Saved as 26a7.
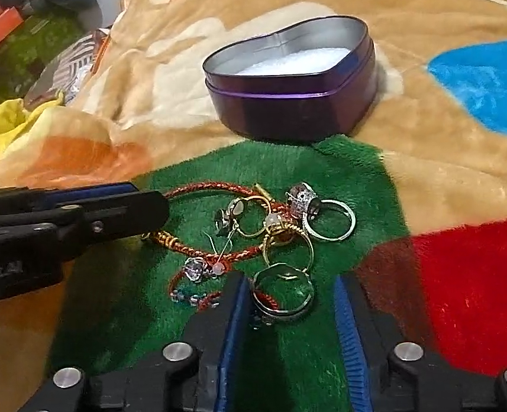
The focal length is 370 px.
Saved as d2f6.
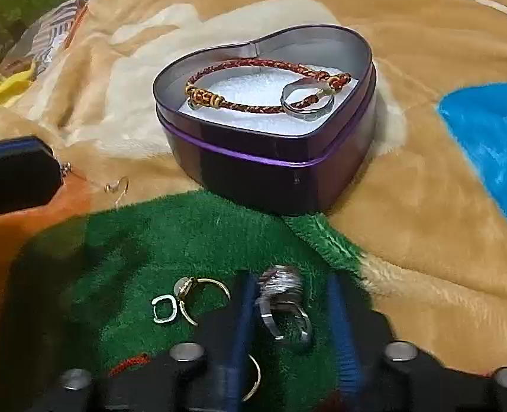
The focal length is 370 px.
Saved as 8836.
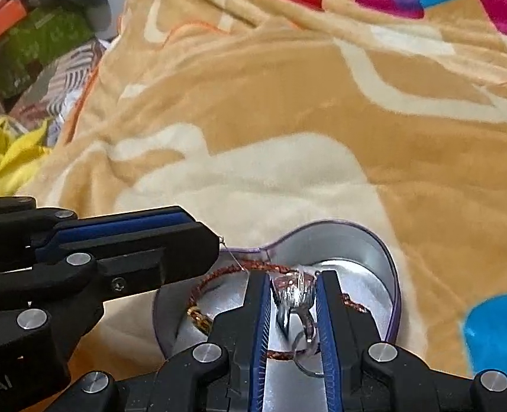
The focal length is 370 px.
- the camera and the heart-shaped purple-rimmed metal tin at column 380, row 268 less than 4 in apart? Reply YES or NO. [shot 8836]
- NO
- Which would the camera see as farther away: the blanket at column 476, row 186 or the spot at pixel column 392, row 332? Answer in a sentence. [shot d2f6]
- Comparing how far the blanket at column 476, row 186 and the spot at pixel column 392, row 332 are from the camera, the farther is the blanket at column 476, row 186.
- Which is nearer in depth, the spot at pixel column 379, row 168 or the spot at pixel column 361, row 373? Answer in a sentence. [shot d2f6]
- Between the spot at pixel column 379, row 168 and the spot at pixel column 361, row 373, the lens is nearest to the spot at pixel column 361, row 373.
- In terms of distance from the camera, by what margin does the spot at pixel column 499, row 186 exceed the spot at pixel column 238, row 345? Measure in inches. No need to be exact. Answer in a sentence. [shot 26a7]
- The front-to-back separation from the spot at pixel column 238, row 345 back to the spot at pixel column 499, row 186 is 1 in.
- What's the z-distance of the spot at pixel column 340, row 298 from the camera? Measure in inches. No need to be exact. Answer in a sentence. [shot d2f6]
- The camera is separated from the spot at pixel column 340, row 298 by 4 in.
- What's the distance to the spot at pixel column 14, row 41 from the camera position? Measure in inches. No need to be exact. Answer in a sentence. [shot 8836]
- The spot at pixel column 14, row 41 appears at a camera distance of 46 in.
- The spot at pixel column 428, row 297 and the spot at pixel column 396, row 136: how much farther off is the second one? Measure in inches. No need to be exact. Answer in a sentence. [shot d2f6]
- The camera's distance to the spot at pixel column 396, row 136 is greater than its distance to the spot at pixel column 428, row 297 by 2 in.
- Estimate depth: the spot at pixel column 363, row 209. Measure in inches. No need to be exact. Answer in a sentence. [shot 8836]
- The spot at pixel column 363, row 209 appears at a camera distance of 7 in.
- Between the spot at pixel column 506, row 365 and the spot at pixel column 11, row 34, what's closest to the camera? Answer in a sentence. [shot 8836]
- Looking at the spot at pixel column 506, row 365 and the spot at pixel column 11, row 34, the camera sits closer to the spot at pixel column 506, row 365.
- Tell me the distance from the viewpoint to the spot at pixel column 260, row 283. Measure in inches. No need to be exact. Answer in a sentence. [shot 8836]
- The spot at pixel column 260, row 283 has a depth from the camera of 4 in.
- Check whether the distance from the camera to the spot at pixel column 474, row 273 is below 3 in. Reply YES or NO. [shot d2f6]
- NO
